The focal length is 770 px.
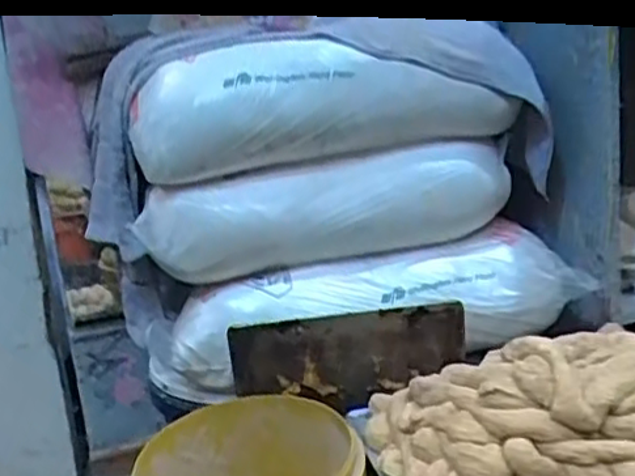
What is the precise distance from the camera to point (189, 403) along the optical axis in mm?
1171

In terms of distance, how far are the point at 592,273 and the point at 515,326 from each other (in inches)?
5.39

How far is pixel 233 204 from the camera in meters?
1.084

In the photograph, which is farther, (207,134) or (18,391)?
(18,391)

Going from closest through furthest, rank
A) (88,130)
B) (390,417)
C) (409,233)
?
(390,417)
(409,233)
(88,130)

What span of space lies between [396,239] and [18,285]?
718 millimetres

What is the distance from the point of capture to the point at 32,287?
140.3cm

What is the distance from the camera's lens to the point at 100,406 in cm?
149.0

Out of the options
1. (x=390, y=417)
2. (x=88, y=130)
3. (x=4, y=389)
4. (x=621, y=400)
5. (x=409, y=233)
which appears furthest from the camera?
(x=4, y=389)

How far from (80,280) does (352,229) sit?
1.528 metres

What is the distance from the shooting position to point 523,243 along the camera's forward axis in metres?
1.197

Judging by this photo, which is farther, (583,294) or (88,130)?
(88,130)

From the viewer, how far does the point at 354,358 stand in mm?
1113

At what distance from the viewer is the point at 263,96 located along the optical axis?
1.100m

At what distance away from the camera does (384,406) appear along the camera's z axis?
1028mm

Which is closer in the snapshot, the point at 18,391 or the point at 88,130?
the point at 88,130

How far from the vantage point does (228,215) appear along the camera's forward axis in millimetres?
1066

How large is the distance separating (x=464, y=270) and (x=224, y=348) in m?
0.380

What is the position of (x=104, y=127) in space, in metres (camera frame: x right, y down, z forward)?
(-0.331, -0.171, 1.194)

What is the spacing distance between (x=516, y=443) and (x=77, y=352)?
91.2cm

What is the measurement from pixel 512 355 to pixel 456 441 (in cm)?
13.0

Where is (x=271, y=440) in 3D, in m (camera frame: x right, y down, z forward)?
(-0.066, 0.292, 1.115)

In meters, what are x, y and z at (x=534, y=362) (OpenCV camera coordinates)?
(0.244, 0.141, 0.870)
